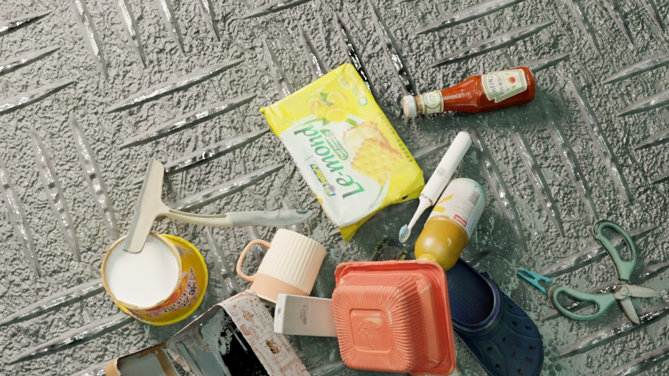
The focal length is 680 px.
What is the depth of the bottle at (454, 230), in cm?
98.4
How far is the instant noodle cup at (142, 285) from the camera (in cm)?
96.3
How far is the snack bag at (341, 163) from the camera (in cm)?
102.8
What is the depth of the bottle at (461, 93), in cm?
105.7
